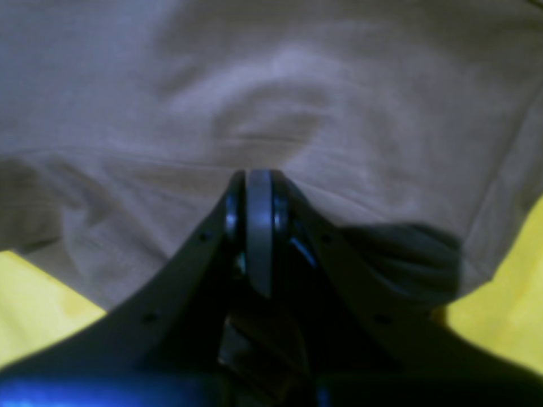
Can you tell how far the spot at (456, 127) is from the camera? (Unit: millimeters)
The spot at (456, 127) sits about 120 millimeters away.
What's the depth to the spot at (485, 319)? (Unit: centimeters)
The depth is 13 centimeters.
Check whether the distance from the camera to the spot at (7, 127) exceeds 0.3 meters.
No
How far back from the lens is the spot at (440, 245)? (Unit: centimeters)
Around 12 centimeters.
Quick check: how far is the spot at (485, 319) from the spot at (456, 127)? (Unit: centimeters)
Approximately 8 centimeters.
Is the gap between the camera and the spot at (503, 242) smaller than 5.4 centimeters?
No
